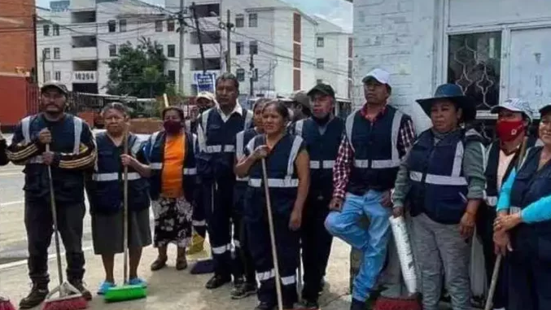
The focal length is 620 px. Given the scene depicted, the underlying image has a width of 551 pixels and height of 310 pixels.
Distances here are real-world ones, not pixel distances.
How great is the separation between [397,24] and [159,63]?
48.3 metres

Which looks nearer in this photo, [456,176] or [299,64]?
[456,176]

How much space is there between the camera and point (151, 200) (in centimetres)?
630

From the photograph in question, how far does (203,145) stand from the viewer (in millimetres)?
5722

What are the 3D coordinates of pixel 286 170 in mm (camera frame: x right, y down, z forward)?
(89, 119, 4738)

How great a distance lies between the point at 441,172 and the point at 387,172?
0.55 meters

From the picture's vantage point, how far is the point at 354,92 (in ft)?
16.8

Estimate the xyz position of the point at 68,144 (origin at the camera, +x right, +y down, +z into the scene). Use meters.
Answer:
(-1.69, -0.08, 5.14)

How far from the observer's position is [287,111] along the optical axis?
16.2ft

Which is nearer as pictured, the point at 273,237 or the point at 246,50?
the point at 273,237

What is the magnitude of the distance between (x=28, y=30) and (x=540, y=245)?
1269 inches

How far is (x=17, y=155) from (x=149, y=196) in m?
1.30

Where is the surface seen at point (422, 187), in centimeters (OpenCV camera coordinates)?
(101, 22, 418)

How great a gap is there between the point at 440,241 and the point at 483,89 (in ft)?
4.08

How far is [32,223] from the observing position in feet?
17.1

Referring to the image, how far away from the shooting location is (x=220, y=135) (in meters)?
5.60

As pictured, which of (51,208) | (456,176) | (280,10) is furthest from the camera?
(280,10)

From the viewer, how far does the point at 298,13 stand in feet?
191

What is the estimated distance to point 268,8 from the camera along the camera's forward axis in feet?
181

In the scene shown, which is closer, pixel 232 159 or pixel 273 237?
pixel 273 237

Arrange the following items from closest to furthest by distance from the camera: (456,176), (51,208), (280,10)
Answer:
(456,176), (51,208), (280,10)

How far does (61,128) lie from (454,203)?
10.5 feet

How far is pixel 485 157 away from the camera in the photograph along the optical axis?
405 centimetres
